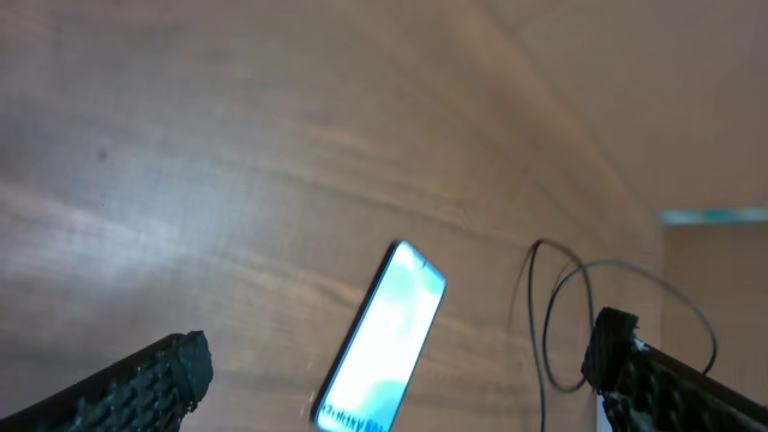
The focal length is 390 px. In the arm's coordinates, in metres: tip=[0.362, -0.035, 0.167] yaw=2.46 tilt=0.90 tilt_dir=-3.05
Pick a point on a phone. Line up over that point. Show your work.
Phone: pixel (358, 402)
Where the gripper would land: (176, 300)
Error right in the image ≈ 0.129 m
Error up in the image ≈ -0.082 m
Image right, in the arm's axes = (cos(yaw), sin(yaw)) = (cos(2.46), sin(2.46)) = (-0.777, 0.630)
Image up, in the arm's axes = (-sin(yaw), cos(yaw)) = (-0.630, -0.777)
Move = error right · image right + error up · image up = 0.129 · (-0.777, 0.630) + (-0.082) · (-0.630, -0.777) = (-0.049, 0.145) m
Target = tip + move = (0.362, -0.035) + (-0.049, 0.145) = (0.313, 0.110) m
Length of the move = √((-0.049)² + 0.145²) = 0.153 m
Lined up before the move (within 0.02 m)? 0.153 ≥ 0.02, so no
